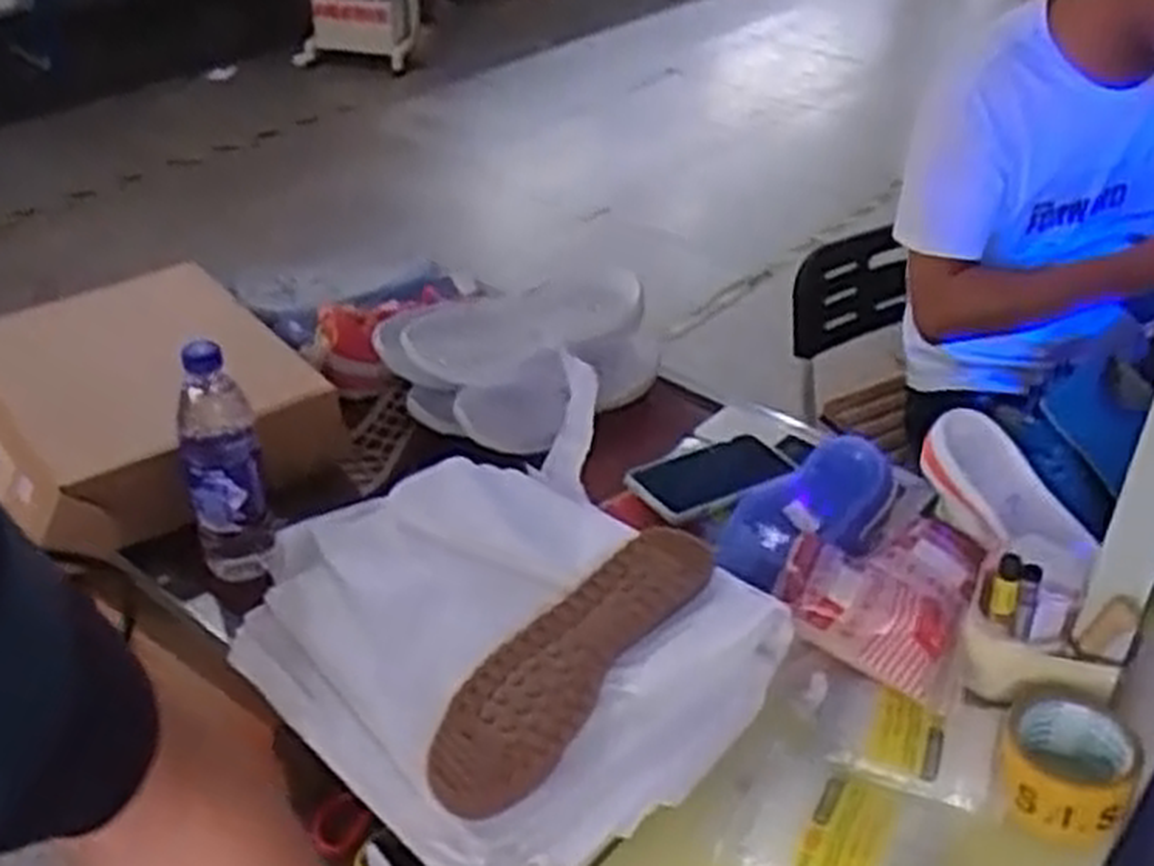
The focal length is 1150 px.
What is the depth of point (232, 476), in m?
0.94
